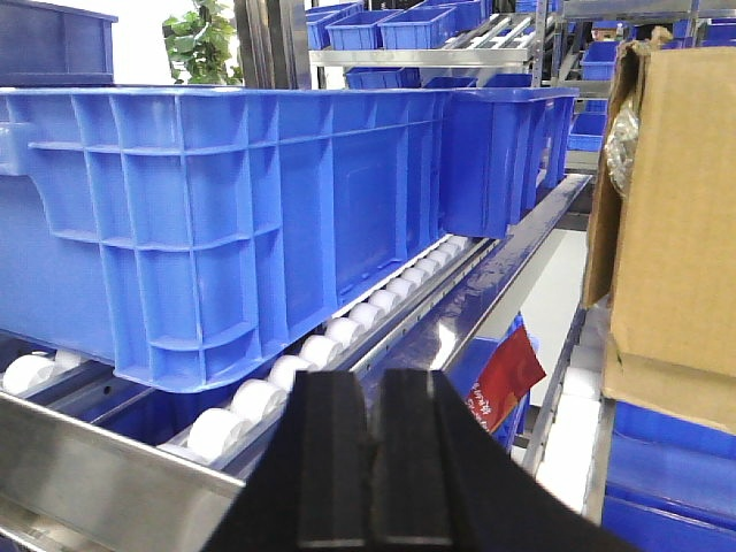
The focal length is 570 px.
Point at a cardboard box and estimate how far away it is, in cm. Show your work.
Position in the image: (662, 244)
Edges: (660, 52), (660, 411)
Apparent span = 411 − 52 = 359 px
Physical span ≈ 19.3 cm
Distance = focal length × physical span / apparent span = 570 × 19.3 / 359 = 30.6 cm
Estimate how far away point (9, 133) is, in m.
0.298
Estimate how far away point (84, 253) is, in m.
0.320
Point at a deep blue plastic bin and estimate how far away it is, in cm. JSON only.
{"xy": [52, 45], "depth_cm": 119.2}
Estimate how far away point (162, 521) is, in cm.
24.8
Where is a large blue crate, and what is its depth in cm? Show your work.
Position in the image: (188, 227)
Edges: (223, 87), (223, 384)
Apparent span = 384 − 87 = 297 px
Physical span ≈ 16.1 cm
Distance = focal length × physical span / apparent span = 570 × 16.1 / 297 = 30.9 cm
